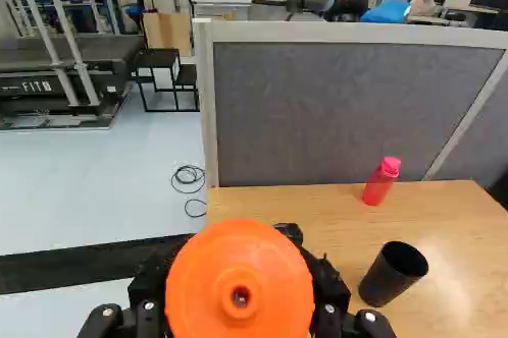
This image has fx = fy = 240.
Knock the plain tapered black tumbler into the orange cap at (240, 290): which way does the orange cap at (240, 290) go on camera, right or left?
left
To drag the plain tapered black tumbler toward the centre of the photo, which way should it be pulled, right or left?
left
